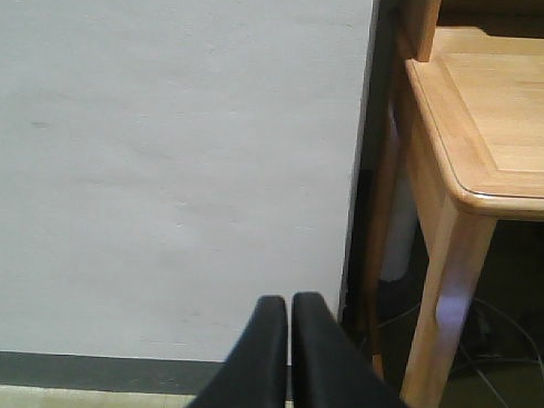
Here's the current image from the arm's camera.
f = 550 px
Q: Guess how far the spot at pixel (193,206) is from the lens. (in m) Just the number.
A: 0.873
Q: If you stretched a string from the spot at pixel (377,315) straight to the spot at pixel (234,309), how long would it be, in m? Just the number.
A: 0.457
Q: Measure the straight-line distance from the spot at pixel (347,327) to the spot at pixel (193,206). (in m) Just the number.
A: 0.540
